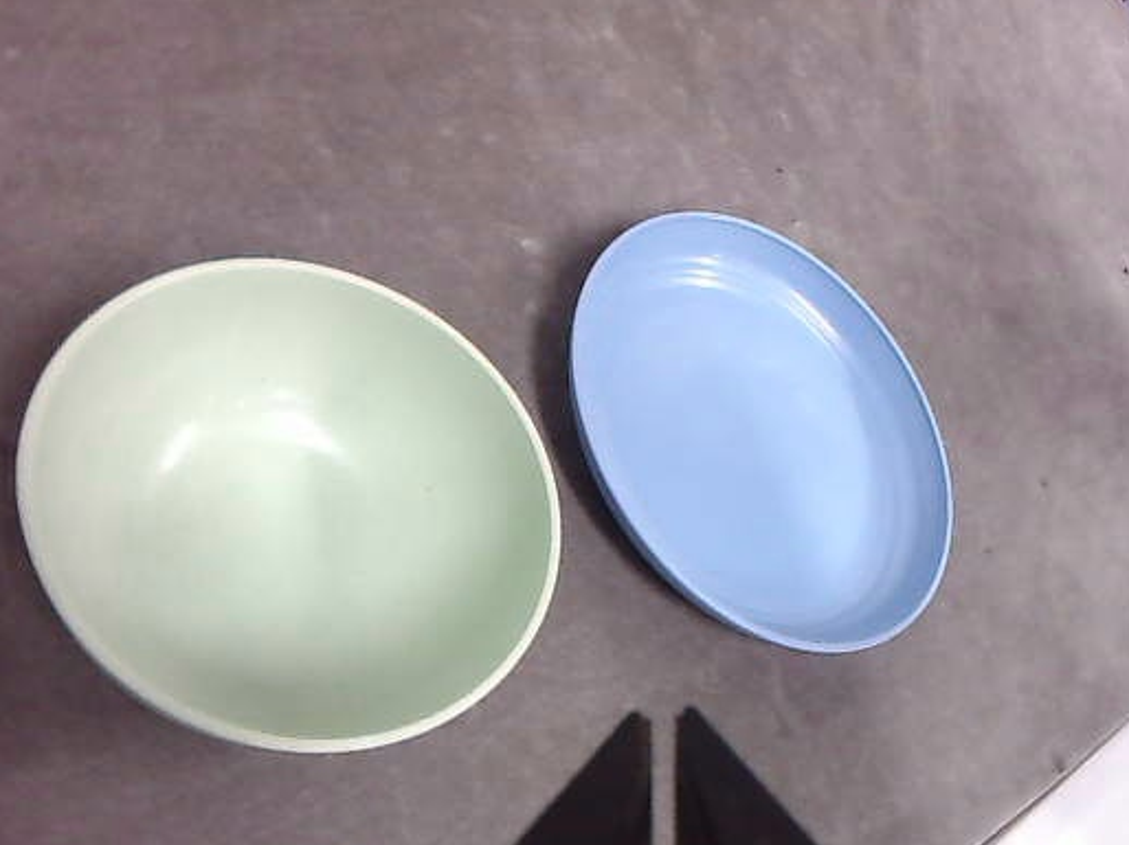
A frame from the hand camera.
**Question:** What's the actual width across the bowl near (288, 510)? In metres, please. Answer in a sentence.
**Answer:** The bowl near (288, 510) is roughly 0.141 m across.

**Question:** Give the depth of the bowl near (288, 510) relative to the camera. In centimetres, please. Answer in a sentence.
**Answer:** The depth of the bowl near (288, 510) is 30.6 cm.

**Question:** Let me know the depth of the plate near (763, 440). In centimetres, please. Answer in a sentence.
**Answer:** The camera is separated from the plate near (763, 440) by 43.7 cm.

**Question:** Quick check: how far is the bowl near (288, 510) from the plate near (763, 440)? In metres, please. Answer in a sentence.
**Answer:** A string stretched from the bowl near (288, 510) to the plate near (763, 440) would measure 0.207 m.

